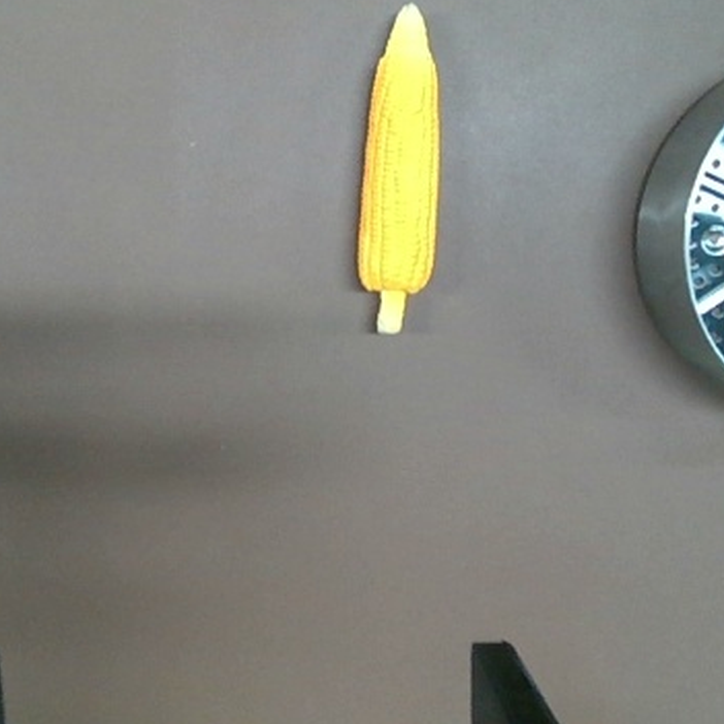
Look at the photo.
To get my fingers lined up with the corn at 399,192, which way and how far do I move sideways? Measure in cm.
8.3 centimetres right
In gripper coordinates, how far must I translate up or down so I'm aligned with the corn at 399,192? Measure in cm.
12.9 centimetres up
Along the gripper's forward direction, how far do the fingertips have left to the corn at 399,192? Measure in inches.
14.3 inches
